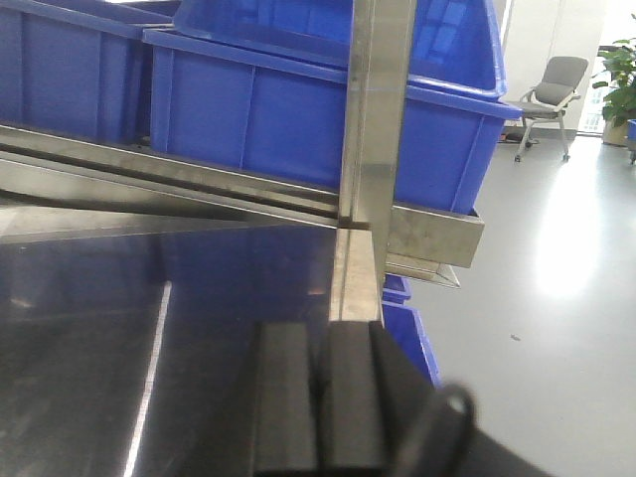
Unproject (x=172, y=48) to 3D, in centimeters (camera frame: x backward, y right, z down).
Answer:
(-59.5, -17.4, -20.9)

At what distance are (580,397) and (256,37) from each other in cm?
141.6

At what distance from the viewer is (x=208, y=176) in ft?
2.067

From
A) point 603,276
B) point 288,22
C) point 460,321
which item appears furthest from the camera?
point 603,276

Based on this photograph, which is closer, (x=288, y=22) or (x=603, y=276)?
(x=288, y=22)

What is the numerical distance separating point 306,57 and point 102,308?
1.223 feet

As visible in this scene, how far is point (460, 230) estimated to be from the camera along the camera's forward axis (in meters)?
0.630

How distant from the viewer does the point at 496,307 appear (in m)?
1.978

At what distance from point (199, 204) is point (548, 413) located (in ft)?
4.302

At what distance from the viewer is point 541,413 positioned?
144.2cm

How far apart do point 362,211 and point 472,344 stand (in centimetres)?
132.3

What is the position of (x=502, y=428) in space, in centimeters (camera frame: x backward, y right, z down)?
(-137.6, 51.2, 57.3)

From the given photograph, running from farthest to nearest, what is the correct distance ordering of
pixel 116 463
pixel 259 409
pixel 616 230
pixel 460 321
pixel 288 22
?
pixel 616 230, pixel 460 321, pixel 288 22, pixel 116 463, pixel 259 409

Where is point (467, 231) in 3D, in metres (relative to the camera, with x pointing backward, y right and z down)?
(-0.630, 0.191, 0.011)

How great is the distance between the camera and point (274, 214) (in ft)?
1.993

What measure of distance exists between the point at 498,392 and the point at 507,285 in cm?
74.0

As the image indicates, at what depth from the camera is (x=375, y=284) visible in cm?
46.8

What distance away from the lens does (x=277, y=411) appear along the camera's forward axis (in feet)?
0.280

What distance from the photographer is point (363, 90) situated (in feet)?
1.779

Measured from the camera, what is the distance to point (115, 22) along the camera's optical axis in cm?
60.8

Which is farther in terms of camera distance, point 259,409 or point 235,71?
point 235,71

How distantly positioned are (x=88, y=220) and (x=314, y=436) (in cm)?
55.7

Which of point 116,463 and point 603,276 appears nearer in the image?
point 116,463
